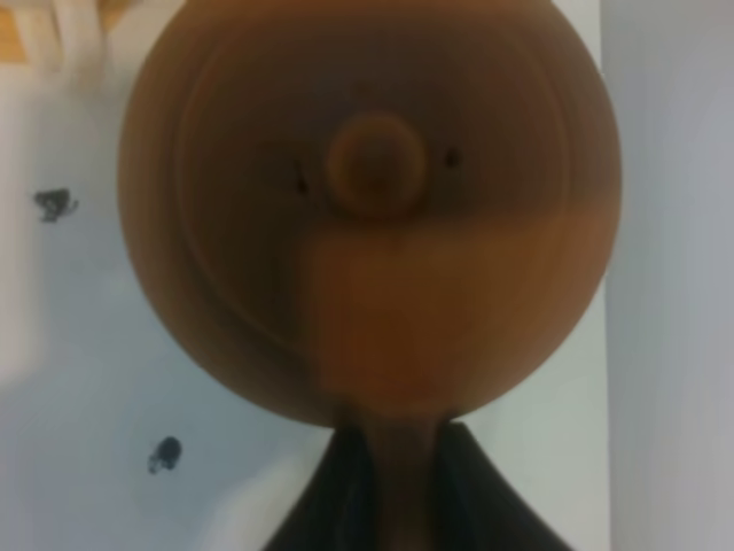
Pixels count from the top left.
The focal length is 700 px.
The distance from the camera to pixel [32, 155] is 7.0 in.
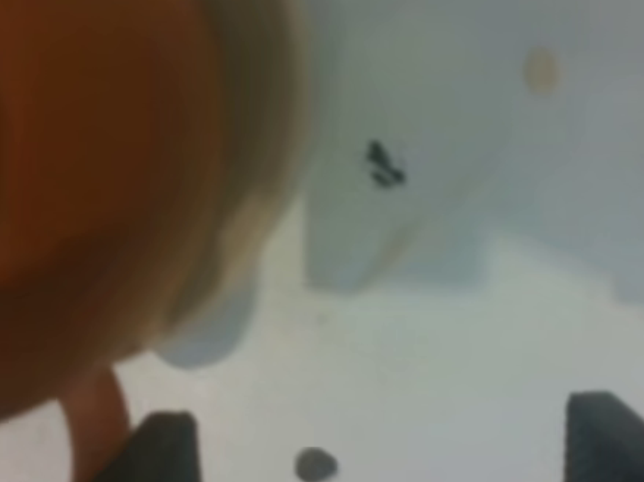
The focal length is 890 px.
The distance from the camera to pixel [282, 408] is 6.7 in.
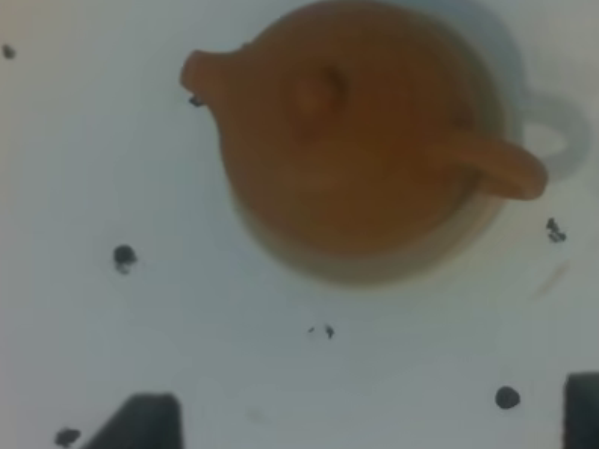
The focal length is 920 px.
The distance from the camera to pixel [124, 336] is 14.3 in.
